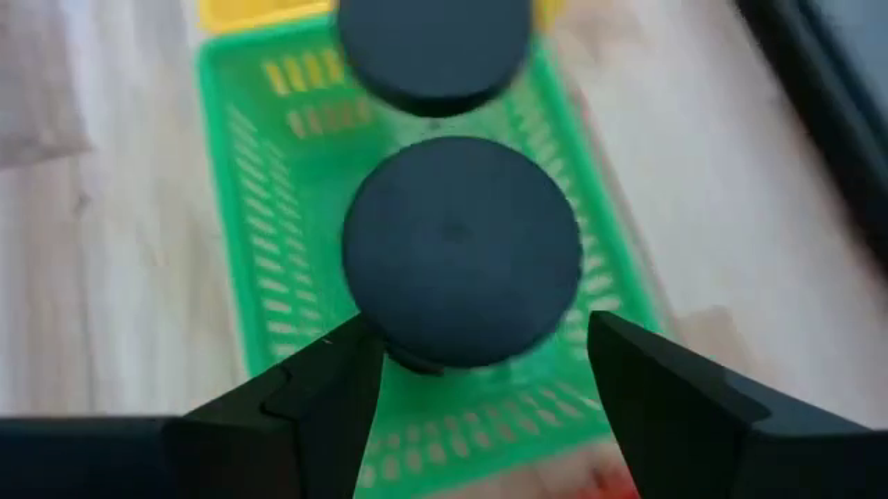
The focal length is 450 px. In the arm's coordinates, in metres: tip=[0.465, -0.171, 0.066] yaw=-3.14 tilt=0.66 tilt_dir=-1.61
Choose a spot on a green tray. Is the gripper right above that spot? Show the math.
Green tray: at (303, 133)
Spot straight below the gripper: (487, 328)
Error right in the picture ≈ -0.068 m
Error up in the picture ≈ 0.088 m
Picture right, in the arm's axes = (cos(yaw), sin(yaw)) = (cos(-3.14), sin(-3.14)) = (-1.000, -0.002)
Picture up, in the arm's axes = (-sin(yaw), cos(yaw)) = (0.002, -1.000)
Move = error right * picture right + error up * picture up = -0.068 * (-1.000, -0.002) + 0.088 * (0.002, -1.000) = (0.068, -0.088) m
New position = tip + move = (0.465, -0.171) + (0.068, -0.088) = (0.533, -0.259) m
Distance to move = sqrt(0.068^2 + (-0.088)^2) = 0.111 m
Lined up (within 0.02 m)? 0.111 >= 0.02, so no
